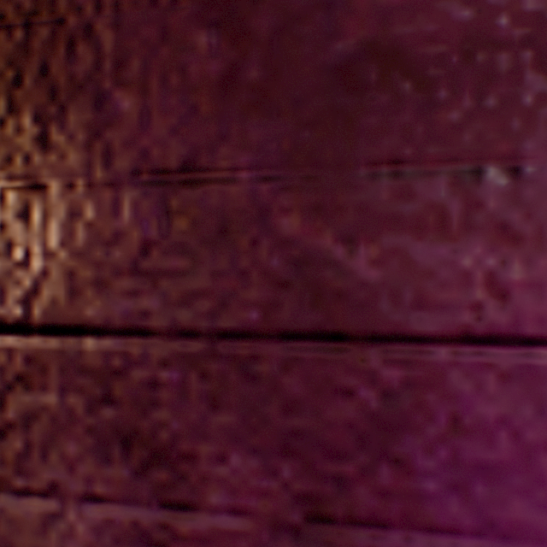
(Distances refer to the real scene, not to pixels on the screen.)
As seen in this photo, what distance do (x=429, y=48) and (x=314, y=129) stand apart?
294 mm

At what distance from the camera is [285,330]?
62cm

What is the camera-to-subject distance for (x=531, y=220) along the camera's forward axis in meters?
0.57

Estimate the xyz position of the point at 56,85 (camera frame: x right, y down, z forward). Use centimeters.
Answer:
(-54, -47, 68)

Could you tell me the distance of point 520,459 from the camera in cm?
57

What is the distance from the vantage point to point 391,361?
601 millimetres

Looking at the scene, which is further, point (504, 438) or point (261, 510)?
point (261, 510)

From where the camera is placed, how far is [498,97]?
0.58 metres

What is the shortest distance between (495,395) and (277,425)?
1.55ft

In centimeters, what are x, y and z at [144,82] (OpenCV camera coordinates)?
(-31, -46, 66)

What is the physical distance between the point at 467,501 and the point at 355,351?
390mm

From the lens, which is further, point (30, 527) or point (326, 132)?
point (30, 527)

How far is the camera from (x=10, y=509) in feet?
2.29

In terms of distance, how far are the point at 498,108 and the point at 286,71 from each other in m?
0.46

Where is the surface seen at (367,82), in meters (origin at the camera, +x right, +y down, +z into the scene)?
(0.21, -0.42, 0.61)

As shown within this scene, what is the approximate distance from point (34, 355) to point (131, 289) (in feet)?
1.01

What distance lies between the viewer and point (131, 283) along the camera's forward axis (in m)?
0.66

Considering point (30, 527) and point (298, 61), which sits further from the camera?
point (30, 527)

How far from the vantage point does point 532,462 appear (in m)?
0.57

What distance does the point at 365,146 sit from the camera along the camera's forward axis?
23.9 inches

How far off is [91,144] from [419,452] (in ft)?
3.43
